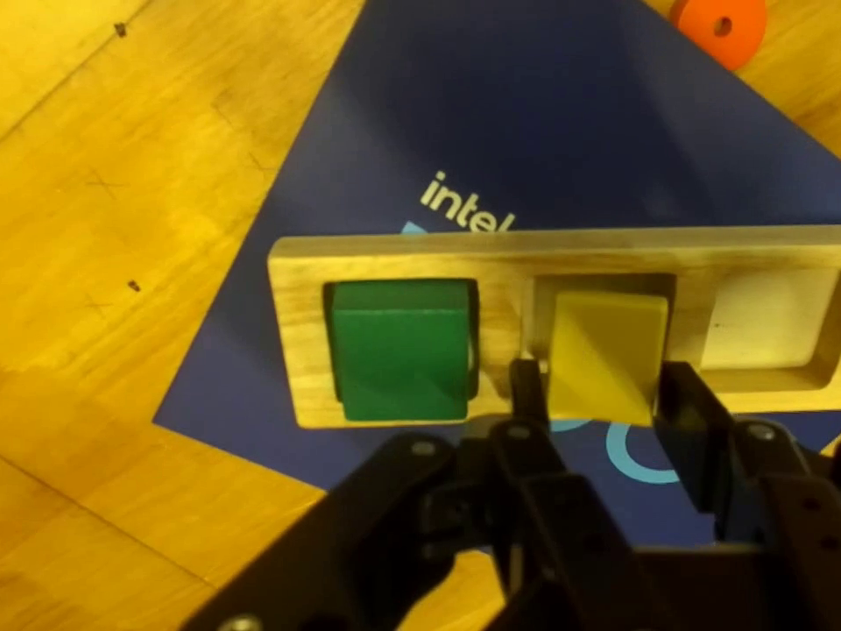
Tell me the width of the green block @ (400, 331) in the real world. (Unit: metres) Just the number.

0.033

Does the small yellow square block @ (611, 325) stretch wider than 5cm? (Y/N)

N

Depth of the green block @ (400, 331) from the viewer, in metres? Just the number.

0.153

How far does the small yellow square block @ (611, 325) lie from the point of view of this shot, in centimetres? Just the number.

15.8

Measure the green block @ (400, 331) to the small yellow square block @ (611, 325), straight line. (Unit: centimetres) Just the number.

5.1

